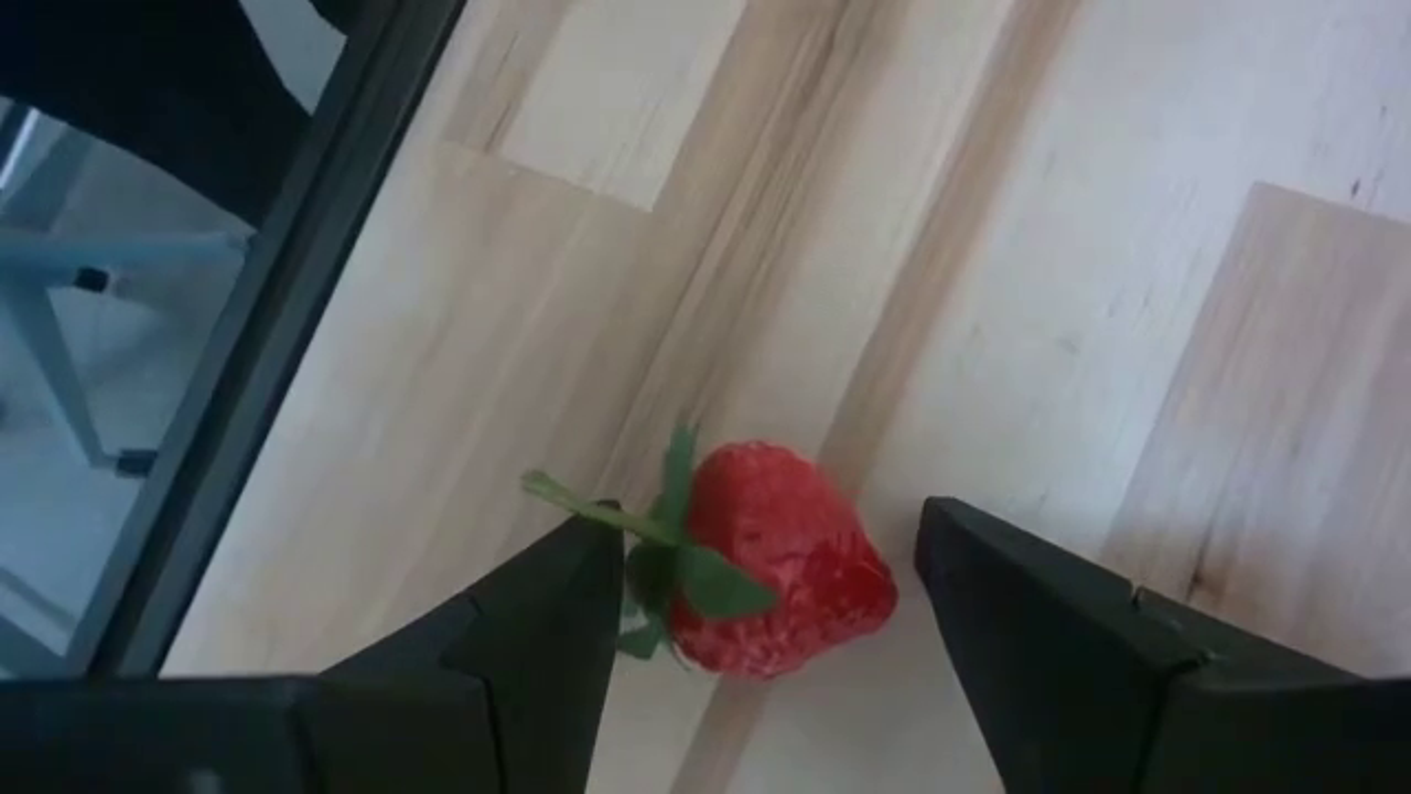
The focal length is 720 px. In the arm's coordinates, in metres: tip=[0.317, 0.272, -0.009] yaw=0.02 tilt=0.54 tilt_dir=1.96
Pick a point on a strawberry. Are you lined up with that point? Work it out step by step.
Strawberry: pixel (770, 561)
Spot straight below the gripper: (779, 523)
Gap right in the image: about 0.000 m
Gap up in the image: about -0.004 m
Image right, in the arm's axes = (cos(yaw), sin(yaw)) = (cos(0.02), sin(0.02)) = (1.000, 0.020)
Image up, in the arm's axes = (-sin(yaw), cos(yaw)) = (-0.020, 1.000)
Move = gap right * image right + gap up * image up = 0.000 * (1.000, 0.020) + (-0.004) * (-0.020, 1.000) = (0.000, -0.004) m
Target = tip + move = (0.317, 0.272) + (0.000, -0.004) = (0.317, 0.268) m
Distance to move = sqrt(0.000^2 + (-0.004)^2) = 0.004 m
Lined up (within 0.02 m)? 0.004 < 0.02, so yes
